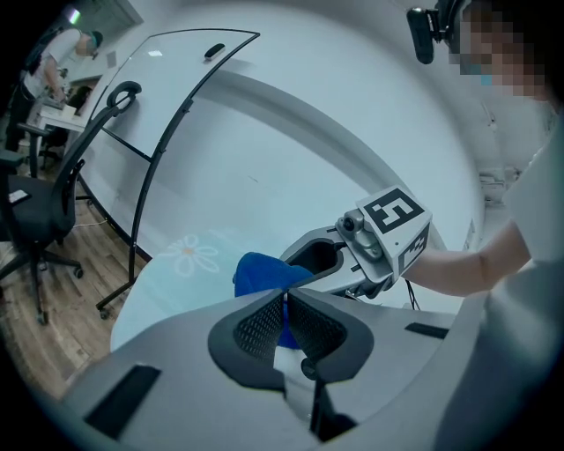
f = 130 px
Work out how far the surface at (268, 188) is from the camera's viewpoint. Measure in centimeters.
Approx. 77.8 centimeters
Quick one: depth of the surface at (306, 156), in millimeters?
Approx. 753 millimeters
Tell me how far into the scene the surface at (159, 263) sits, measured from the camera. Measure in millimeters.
Approx. 178 millimeters
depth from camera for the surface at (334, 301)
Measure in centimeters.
Approx. 7.8 centimeters
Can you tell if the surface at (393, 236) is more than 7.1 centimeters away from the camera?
Yes
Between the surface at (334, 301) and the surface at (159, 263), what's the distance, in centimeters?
Approx. 26.6 centimeters
